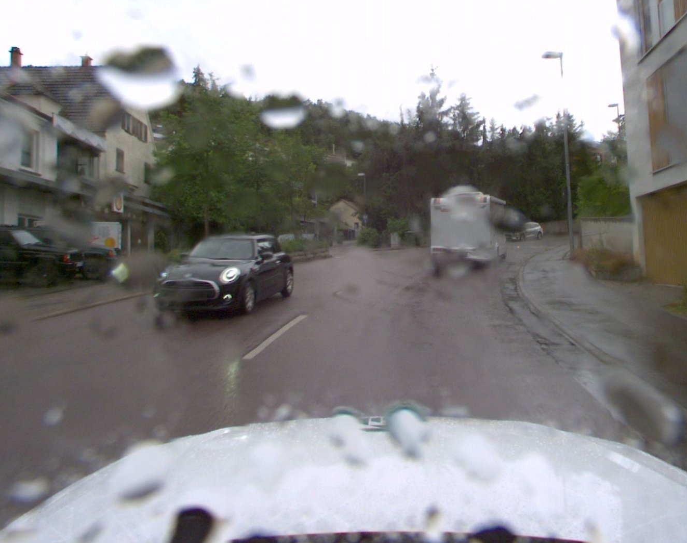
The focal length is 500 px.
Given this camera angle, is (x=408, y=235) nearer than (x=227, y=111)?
No

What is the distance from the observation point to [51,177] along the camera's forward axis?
2231cm

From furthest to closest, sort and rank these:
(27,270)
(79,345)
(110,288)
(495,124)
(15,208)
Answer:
(495,124), (15,208), (27,270), (110,288), (79,345)

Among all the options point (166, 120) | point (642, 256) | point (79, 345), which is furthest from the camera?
point (166, 120)

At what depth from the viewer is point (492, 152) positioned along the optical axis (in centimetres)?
4304

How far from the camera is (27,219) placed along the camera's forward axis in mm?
21612

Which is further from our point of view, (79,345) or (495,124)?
(495,124)

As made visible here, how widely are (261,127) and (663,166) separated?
14487 mm

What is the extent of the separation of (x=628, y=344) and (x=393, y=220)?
1268 inches

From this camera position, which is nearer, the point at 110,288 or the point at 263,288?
the point at 263,288

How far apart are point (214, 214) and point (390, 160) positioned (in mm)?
29940

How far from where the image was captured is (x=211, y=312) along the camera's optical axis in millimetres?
8772

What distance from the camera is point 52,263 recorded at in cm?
1538

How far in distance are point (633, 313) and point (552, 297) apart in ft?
7.23

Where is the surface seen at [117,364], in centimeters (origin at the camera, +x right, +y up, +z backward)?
(-254, -101, -601)

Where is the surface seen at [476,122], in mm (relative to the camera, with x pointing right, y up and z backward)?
(11521, 12661, -41755)

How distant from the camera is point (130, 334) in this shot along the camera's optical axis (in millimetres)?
7779

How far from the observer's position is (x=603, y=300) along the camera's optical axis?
32.3ft

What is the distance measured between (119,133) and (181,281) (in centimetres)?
2908

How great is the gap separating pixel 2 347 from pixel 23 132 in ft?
59.2

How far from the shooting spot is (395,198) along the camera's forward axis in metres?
37.4

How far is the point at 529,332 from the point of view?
295 inches

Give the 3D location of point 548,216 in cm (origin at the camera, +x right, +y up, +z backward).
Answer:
(2129, 569, -5042)
